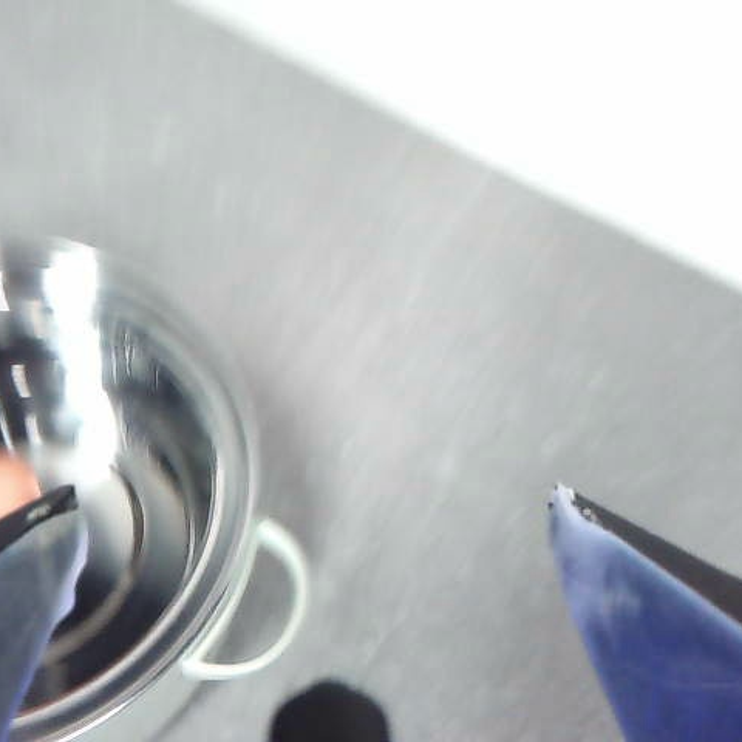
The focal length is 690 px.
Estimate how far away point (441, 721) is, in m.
0.413
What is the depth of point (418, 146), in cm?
68.8
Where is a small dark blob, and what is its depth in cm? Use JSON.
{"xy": [328, 713], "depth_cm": 40.4}
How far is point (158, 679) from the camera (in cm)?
27.6
